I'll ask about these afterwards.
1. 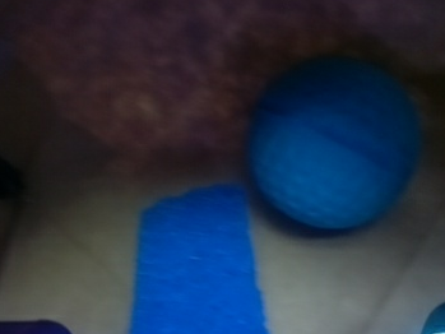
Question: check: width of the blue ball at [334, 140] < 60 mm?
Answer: Yep

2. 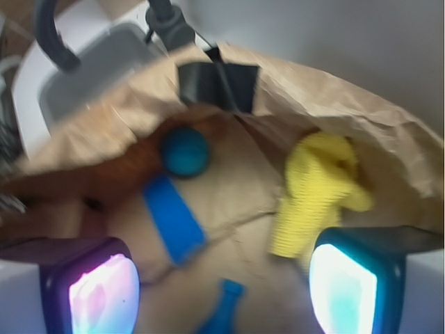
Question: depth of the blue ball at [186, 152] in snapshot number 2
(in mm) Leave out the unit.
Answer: 176

